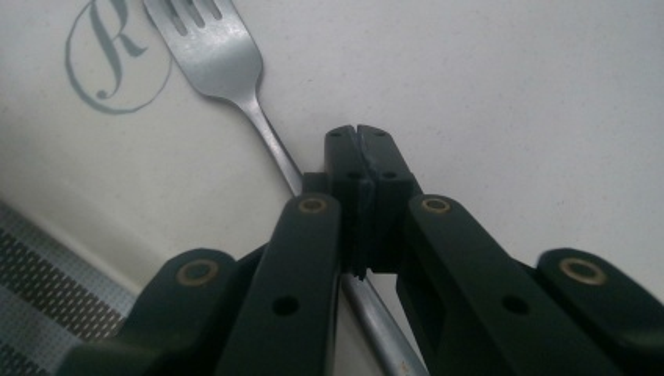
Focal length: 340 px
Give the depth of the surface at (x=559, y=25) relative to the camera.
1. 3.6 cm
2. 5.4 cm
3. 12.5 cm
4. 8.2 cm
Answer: 3. 12.5 cm
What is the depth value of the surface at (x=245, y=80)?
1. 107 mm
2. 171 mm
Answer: 1. 107 mm
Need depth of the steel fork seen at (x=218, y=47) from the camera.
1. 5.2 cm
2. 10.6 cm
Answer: 2. 10.6 cm
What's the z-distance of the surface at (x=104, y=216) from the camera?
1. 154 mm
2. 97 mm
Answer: 2. 97 mm
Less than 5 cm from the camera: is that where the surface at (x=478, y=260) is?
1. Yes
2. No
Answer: 2. No
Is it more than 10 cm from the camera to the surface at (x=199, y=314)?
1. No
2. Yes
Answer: 1. No
